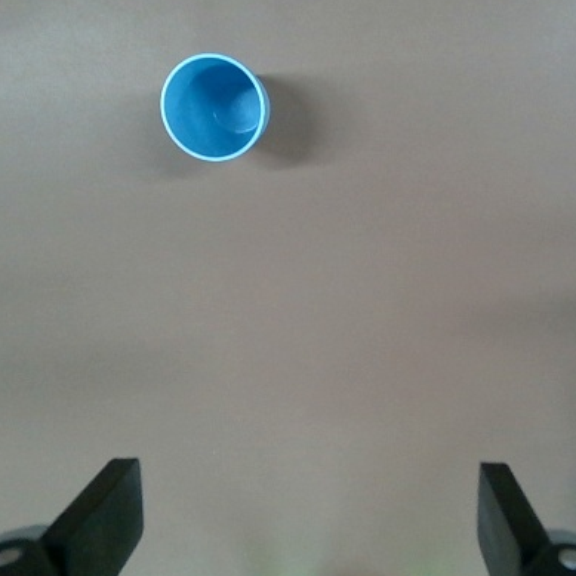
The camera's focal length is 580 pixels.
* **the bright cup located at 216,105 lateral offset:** 4 in to the left
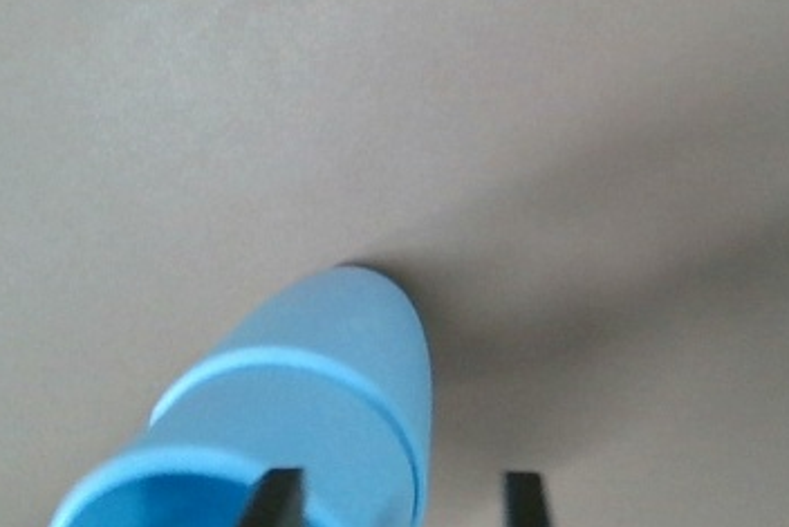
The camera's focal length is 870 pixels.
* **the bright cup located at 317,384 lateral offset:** 1 in to the left
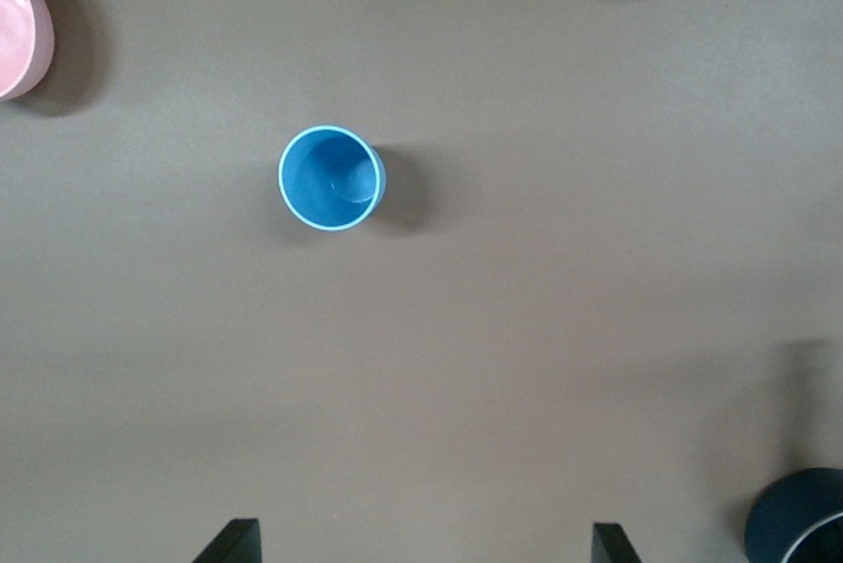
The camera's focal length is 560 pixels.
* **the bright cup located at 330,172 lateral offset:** 5 in to the left
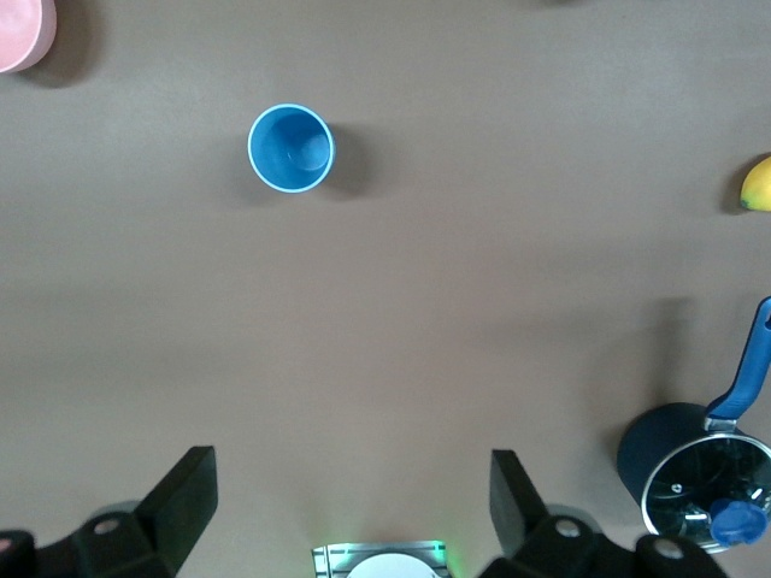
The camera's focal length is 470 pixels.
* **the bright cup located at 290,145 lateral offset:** 4 in to the left
